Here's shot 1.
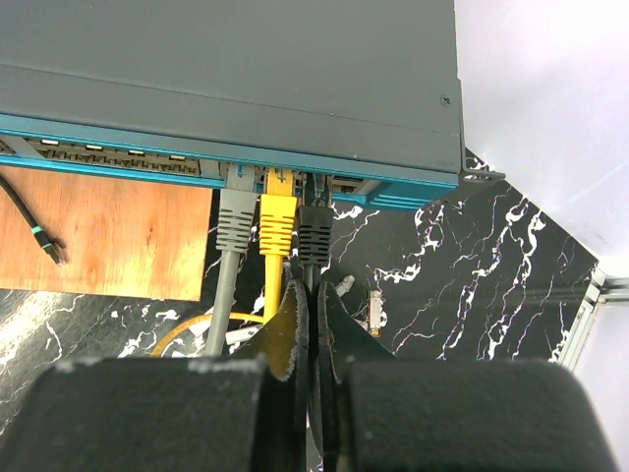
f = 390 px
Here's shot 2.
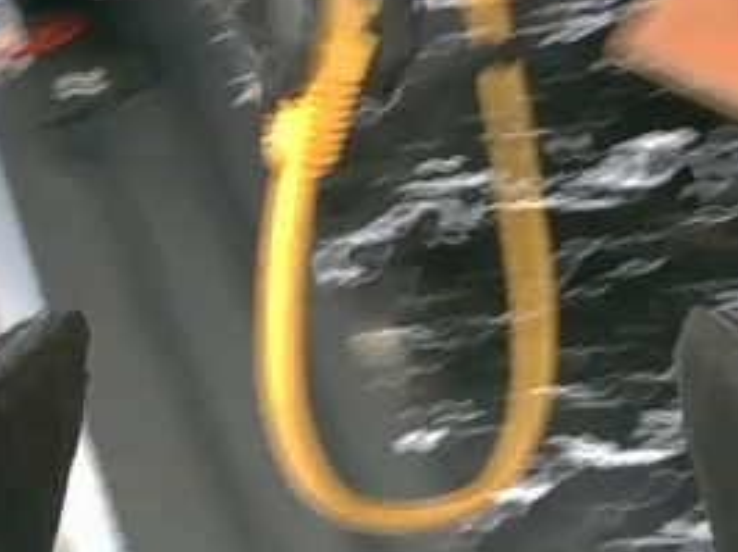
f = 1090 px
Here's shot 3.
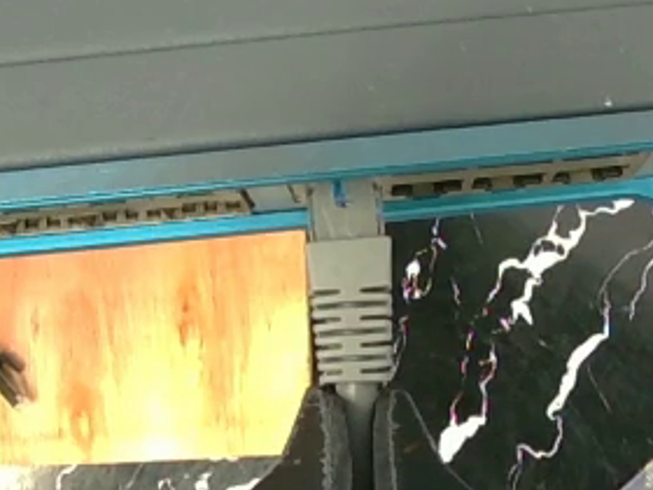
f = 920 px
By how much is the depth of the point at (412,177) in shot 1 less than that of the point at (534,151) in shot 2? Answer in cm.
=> 45.7cm
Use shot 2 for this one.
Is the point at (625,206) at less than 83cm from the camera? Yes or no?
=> Yes
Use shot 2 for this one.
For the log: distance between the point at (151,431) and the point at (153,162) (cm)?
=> 15.8cm
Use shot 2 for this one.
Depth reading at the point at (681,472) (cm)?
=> 53.4cm
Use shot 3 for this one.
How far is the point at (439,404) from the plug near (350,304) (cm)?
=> 31.4cm
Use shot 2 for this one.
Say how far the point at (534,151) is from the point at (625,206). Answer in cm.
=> 5.9cm
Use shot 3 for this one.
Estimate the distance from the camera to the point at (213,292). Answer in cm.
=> 44.3cm
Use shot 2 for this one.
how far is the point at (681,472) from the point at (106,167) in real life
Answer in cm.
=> 36.1cm
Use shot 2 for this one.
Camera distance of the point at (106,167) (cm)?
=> 64.0cm
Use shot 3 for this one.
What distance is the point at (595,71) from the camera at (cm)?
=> 13.1cm
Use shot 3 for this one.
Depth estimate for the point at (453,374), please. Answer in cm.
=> 44.2cm
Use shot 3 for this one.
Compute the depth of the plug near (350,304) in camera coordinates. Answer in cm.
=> 13.8cm
